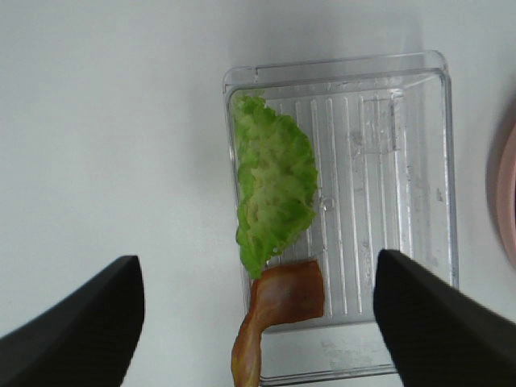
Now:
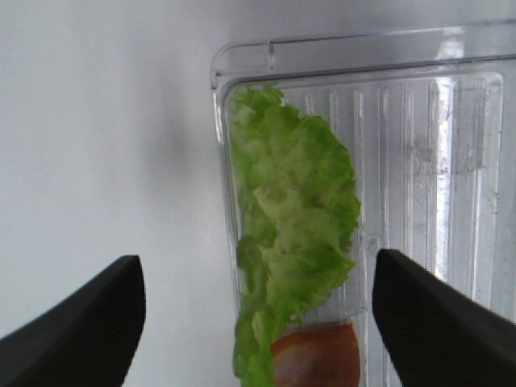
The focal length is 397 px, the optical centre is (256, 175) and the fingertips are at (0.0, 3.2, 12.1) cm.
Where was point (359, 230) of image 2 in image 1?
[319, 193]
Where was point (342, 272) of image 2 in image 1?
[308, 220]
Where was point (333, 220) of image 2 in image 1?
[300, 184]
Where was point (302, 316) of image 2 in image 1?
[282, 251]
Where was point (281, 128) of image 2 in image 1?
[265, 121]
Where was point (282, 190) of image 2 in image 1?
[266, 162]
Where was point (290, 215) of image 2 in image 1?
[272, 179]
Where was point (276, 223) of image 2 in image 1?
[263, 184]
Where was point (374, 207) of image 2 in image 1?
[328, 177]
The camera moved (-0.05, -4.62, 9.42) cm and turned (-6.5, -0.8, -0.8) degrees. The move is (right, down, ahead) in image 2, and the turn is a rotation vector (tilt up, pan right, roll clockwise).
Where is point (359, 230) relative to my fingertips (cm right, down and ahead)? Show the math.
Same point in image 1: (319, 193)
Lens distortion: small
Corrected for the turn = (319, 193) rotated by (6.5, 0.8, 0.8) degrees = (325, 149)
Parallax in y = 149 - 230 = -81 px
Pixels from centre = 149 - 175 = -26 px
Depth = (focal length * move down - pixels from centre * move ahead) / parallax = (397 * (-4.62) - (-26) * 9.42) / (-81) = (-1834.14 - (-244.92)) / (-81) = -1589.22 / (-81) = 19.6 cm
Right of the camera = (x - centre x) * depth / focal length = (359 - 256) * 19.6 / 397 = 5.1 cm
Down from the camera = (y - centre y) * depth / focal length = (230 - 175) * 19.6 / 397 = 2.7 cm
Offset = (right, down, depth) - fingertips = (5.1, 2.7, 19.6) - (0.0, 3.2, 12.1) = (5.1, -0.5, 7.5) cm
If I closed now, would that point be between the fingertips? no
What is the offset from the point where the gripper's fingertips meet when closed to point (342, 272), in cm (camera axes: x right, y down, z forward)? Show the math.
Same point in image 1: (308, 220)
Lens distortion: small
Corrected for the turn = (308, 220) rotated by (6.5, 0.8, 0.8) degrees = (313, 176)
Parallax in y = 176 - 272 = -96 px
Pixels from centre = 176 - 175 = 1 px
Depth = (focal length * move down - pixels from centre * move ahead) / parallax = (397 * (-4.62) - 1 * 9.42) / (-96) = (-1834.14 - 9.42) / (-96) = -1843.56 / (-96) = 19.2 cm
Right of the camera = (x - centre x) * depth / focal length = (342 - 256) * 19.2 / 397 = 4.2 cm
Down from the camera = (y - centre y) * depth / focal length = (272 - 175) * 19.2 / 397 = 4.7 cm
Offset = (right, down, depth) - fingertips = (4.2, 4.7, 19.2) - (0.0, 3.2, 12.1) = (4.2, 1.5, 7.1) cm
If I closed now, would that point be between the fingertips? no
